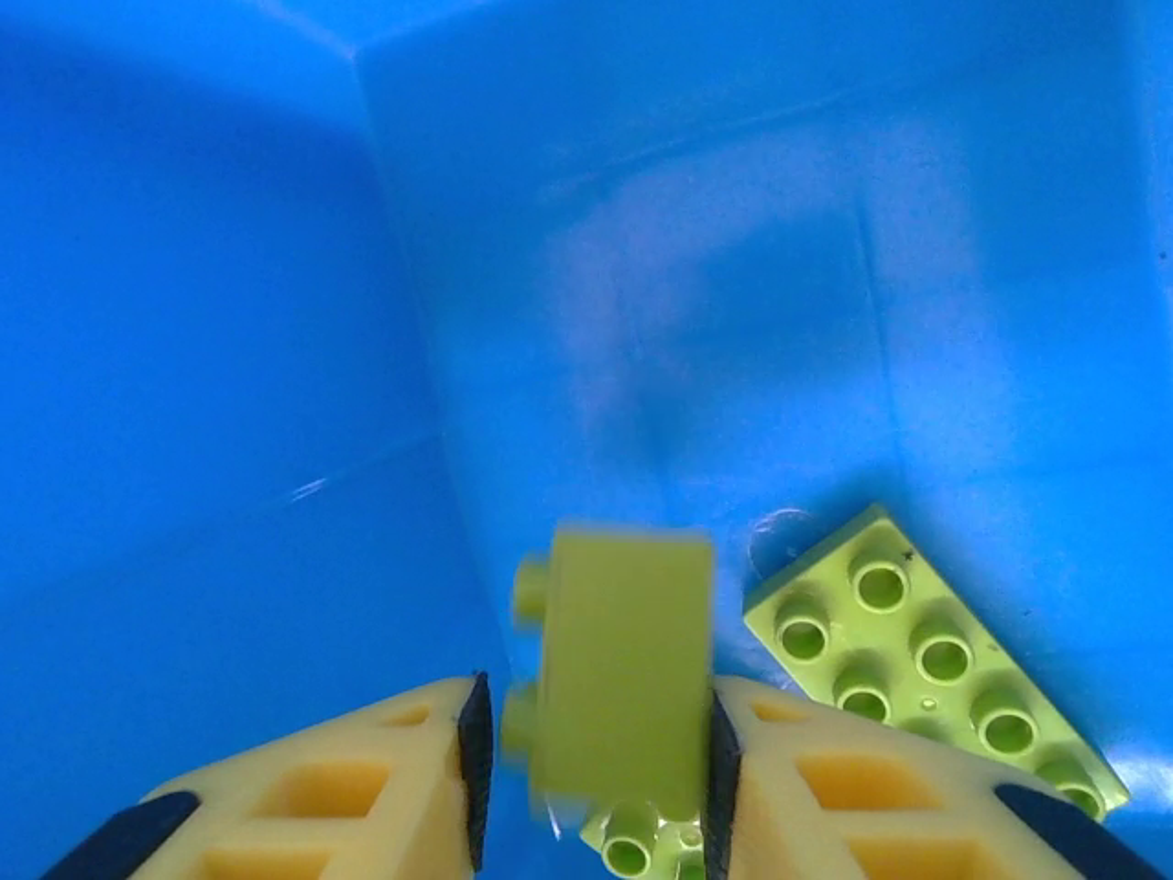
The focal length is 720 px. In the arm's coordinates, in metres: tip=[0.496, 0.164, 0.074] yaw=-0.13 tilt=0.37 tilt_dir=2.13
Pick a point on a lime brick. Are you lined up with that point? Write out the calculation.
Lime brick: at (624, 670)
Where the gripper would land: (589, 714)
Error right in the picture ≈ 0.006 m
Error up in the picture ≈ 0.011 m
Picture right, in the arm's axes = (cos(yaw), sin(yaw)) = (cos(-0.13), sin(-0.13)) = (0.992, -0.130)
Picture up, in the arm's axes = (-sin(yaw), cos(yaw)) = (0.130, 0.992)
Move = error right × picture right + error up × picture up = 0.006 × (0.992, -0.130) + 0.011 × (0.130, 0.992) = (0.007, 0.010) m
Goal = tip + move = (0.496, 0.164) + (0.007, 0.010) = (0.503, 0.174) m
Length of the move = √(0.007² + 0.010²) = 0.012 m
Lined up (within 0.02 m)? 0.012 < 0.02, so yes
